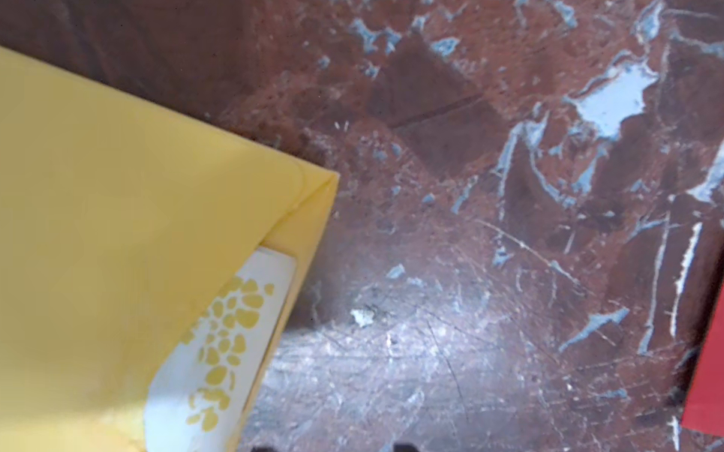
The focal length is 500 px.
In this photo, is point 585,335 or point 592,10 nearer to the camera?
point 592,10

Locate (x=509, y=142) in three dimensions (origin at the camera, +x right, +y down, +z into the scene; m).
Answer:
(0.034, -0.019, 0.120)

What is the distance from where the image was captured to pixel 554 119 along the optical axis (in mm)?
121

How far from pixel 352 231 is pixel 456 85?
0.127 feet

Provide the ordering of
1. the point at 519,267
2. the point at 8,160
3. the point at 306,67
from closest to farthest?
the point at 8,160 < the point at 306,67 < the point at 519,267

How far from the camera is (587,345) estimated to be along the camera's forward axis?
0.145m

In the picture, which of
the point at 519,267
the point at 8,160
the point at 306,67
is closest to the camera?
the point at 8,160

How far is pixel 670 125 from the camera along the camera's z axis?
13.1 cm

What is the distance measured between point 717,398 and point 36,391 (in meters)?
0.173

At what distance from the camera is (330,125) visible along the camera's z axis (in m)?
0.107

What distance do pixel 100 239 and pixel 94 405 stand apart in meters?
0.031

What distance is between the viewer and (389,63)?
0.106m

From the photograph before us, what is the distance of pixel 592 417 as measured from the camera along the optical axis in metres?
0.154

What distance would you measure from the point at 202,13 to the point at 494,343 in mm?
102

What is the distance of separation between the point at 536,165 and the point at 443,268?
0.032 meters

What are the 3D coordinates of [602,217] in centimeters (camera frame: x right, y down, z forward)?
(6.1, -0.3, 13.3)

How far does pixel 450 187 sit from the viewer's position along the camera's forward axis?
11.9 cm

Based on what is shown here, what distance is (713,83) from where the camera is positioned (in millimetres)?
131

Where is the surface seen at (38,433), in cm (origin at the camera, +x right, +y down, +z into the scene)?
(-6.2, 3.7, 9.6)

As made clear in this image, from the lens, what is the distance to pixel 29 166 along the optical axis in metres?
0.083

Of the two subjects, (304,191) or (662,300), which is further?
(662,300)

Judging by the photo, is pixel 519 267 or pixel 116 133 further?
pixel 519 267

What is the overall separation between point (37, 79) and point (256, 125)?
0.131 feet
